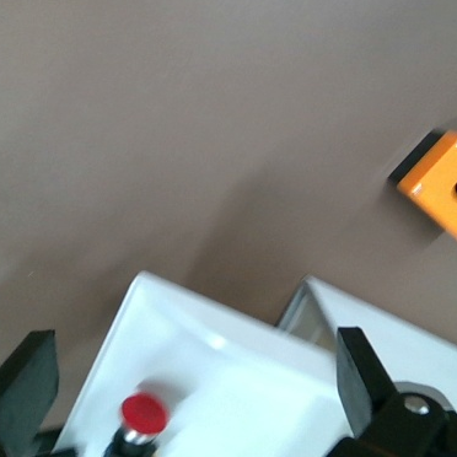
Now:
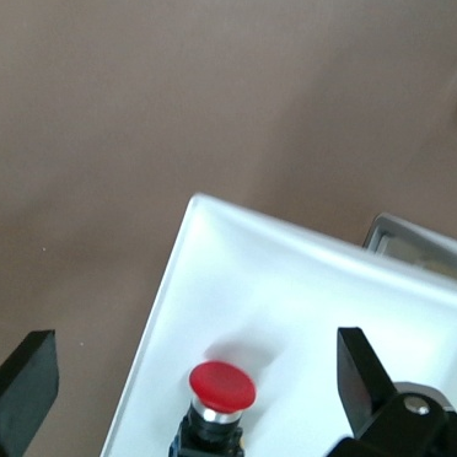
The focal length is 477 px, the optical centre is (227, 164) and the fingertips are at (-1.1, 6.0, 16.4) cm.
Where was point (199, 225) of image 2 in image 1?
[139, 301]
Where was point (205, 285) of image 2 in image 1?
[140, 340]
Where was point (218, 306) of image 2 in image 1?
[149, 355]
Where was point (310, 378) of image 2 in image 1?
[210, 415]
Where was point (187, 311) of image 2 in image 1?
[124, 357]
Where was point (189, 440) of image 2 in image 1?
[115, 451]
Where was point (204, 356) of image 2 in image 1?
[135, 390]
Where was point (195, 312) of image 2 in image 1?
[131, 359]
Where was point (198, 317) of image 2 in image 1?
[132, 363]
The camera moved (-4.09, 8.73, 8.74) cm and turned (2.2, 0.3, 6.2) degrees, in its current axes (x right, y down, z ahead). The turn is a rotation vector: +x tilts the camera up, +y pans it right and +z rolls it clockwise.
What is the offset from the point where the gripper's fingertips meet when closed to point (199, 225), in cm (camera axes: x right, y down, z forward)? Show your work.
Same point in image 1: (139, 301)
Lens distortion: small
Without the rotation = (139, 301) rotated by (-2.2, -0.3, -6.2) degrees = (152, 330)
Disparity in y = 330 - 225 = 105 px
Pixels from centre = 330 - 164 = 166 px
Depth = (focal length * move down - pixels from centre * move ahead) / disparity = (477 * 8.73 - 166 * 8.74) / 105 = (4164.21 - 1450.84) / 105 = 2713.37 / 105 = 25.8 cm
Right of the camera = (x - centre x) * depth / focal length = (199 - 227) * 25.8 / 477 = -1.5 cm
Down from the camera = (y - centre y) * depth / focal length = (225 - 164) * 25.8 / 477 = 3.3 cm
From the fingertips = (right, down, depth) - fingertips = (-1.5, 3.3, 25.8) - (-1.1, 6.0, 16.4) = (-0.4, -2.7, 9.4) cm
Would closing now pinch that exact spot? no
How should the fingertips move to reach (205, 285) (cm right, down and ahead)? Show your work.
Same point in image 1: (140, 340)
Lens distortion: small
Without the rotation = (140, 340) rotated by (-2.2, -0.3, -6.2) degrees = (157, 370)
Disparity in y = 370 - 285 = 85 px
Pixels from centre = 370 - 164 = 206 px
Depth = (focal length * move down - pixels from centre * move ahead) / disparity = (477 * 8.73 - 206 * 8.74) / 85 = (4164.21 - 1800.44) / 85 = 2363.77 / 85 = 27.8 cm
Right of the camera = (x - centre x) * depth / focal length = (205 - 227) * 27.8 / 477 = -1.3 cm
Down from the camera = (y - centre y) * depth / focal length = (285 - 164) * 27.8 / 477 = 7.1 cm
From the fingertips = (right, down, depth) - fingertips = (-1.3, 7.1, 27.8) - (-1.1, 6.0, 16.4) = (-0.2, 1.1, 11.4) cm
Would closing now pinch that exact spot? no
